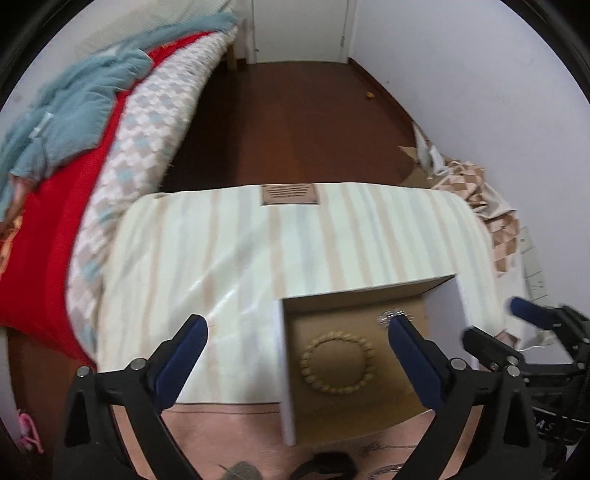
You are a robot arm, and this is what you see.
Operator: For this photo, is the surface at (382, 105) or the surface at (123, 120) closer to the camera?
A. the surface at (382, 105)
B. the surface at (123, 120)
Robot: B. the surface at (123, 120)
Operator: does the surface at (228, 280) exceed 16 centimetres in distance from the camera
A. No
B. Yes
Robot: B. Yes
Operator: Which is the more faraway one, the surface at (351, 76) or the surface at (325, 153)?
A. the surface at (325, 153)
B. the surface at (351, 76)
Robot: B. the surface at (351, 76)
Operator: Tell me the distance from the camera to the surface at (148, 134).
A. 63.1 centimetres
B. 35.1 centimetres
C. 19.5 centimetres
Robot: B. 35.1 centimetres
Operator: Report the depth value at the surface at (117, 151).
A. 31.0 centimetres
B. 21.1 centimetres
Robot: A. 31.0 centimetres
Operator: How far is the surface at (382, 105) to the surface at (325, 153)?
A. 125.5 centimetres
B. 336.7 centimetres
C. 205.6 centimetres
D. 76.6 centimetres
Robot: D. 76.6 centimetres
